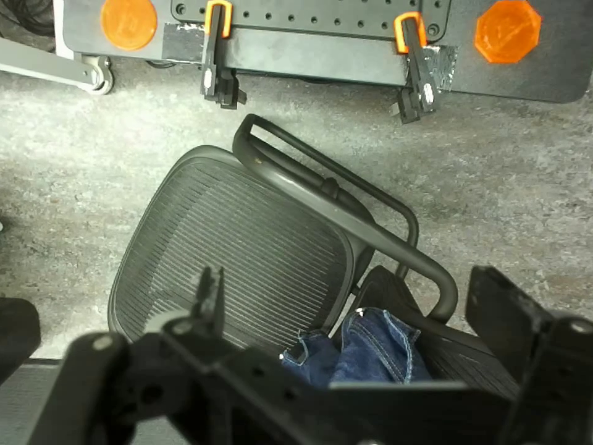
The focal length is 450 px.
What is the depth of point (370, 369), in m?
0.543
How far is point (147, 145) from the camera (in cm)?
133.1
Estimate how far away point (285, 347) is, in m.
0.961
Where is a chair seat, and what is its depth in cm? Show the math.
Position in the image: (220, 221)
Endpoints: (140, 224), (324, 326)
Apparent size = sqrt((324 - 140)**2 + (326 - 224)**2) = 210 px
True size ~ 44.4 cm
Depth = focal length * true size / apparent size = 450 * 44.4 / 210 = 95.1 cm
